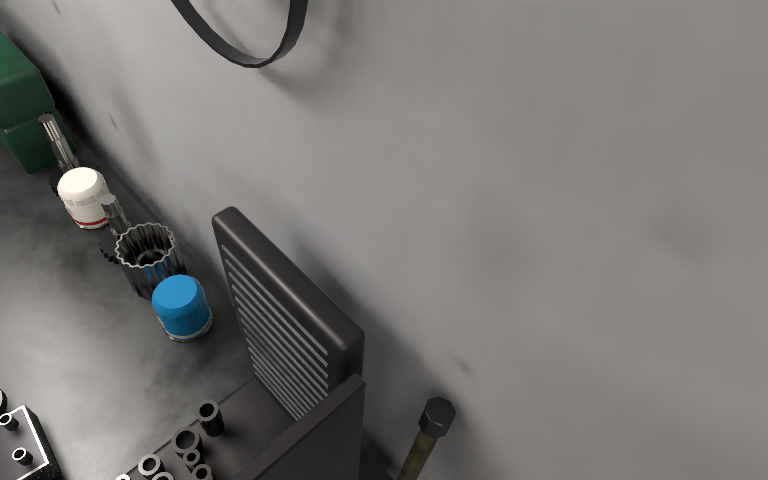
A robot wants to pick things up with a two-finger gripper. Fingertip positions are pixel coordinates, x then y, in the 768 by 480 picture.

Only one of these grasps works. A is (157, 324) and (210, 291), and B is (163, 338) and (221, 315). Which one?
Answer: A

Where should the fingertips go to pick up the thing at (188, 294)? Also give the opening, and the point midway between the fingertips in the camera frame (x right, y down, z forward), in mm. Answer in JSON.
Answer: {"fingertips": [[152, 316], [210, 293]], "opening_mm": 90, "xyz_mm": [-308, 99, 891]}

